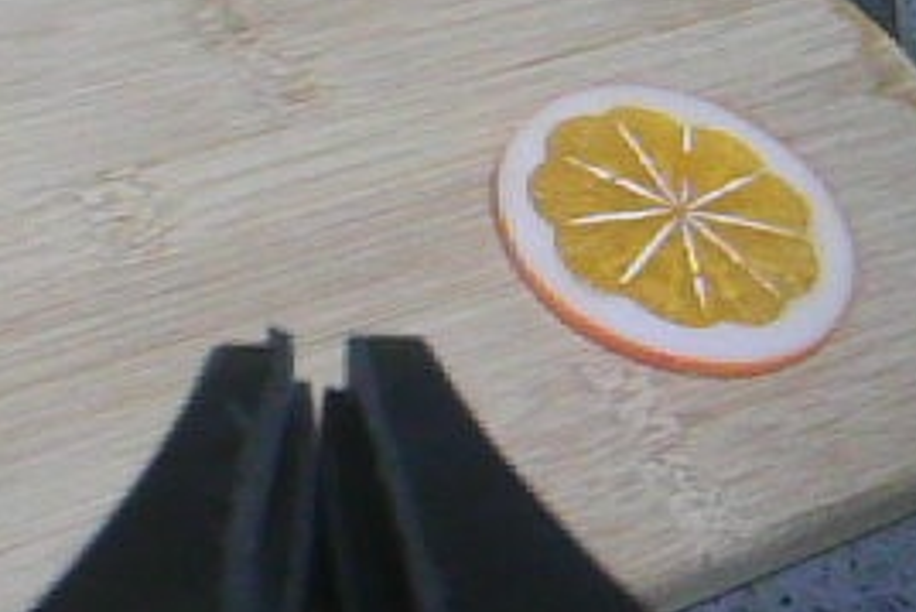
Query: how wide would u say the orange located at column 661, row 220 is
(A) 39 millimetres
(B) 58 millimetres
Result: (B)
